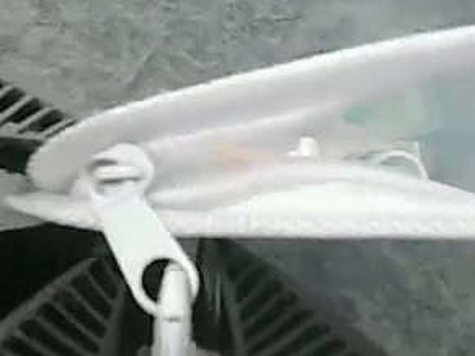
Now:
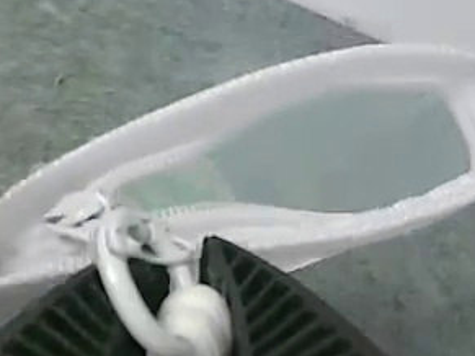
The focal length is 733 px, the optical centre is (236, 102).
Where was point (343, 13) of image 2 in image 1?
out of view
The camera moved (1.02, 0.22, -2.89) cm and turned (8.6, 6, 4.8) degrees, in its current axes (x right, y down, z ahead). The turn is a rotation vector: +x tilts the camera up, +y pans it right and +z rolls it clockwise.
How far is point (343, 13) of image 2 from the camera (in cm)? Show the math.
Same point in image 1: out of view, so can't triangulate
Estimated depth ≈ 55.4 cm
